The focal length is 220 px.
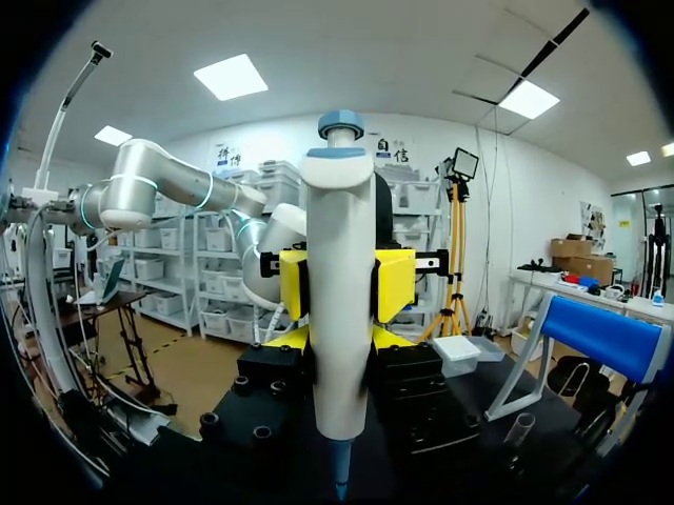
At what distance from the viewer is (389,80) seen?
1.658m

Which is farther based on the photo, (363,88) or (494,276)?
(494,276)

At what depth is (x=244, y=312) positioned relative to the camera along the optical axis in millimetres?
2015

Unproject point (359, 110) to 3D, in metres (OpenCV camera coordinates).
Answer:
(0.212, -1.592, 2.265)

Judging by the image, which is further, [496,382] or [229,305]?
[229,305]

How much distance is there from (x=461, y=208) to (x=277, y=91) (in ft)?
7.205

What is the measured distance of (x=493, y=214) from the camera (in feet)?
7.259

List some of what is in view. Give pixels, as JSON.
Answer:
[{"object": "blue plunger cap", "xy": [340, 120]}]

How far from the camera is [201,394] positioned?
107.9 cm

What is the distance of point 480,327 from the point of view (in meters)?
2.170

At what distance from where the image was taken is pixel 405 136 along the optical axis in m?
2.265

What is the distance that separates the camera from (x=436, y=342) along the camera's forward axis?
21.91 inches

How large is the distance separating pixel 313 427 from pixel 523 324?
2263 millimetres

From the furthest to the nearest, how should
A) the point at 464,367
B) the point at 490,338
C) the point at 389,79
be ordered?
the point at 490,338 → the point at 389,79 → the point at 464,367

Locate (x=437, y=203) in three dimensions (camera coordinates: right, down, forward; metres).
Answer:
(0.811, -0.361, 1.735)

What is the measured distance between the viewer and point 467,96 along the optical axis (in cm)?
164.6

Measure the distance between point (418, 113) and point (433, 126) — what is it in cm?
24.6

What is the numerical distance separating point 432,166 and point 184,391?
3.156 meters
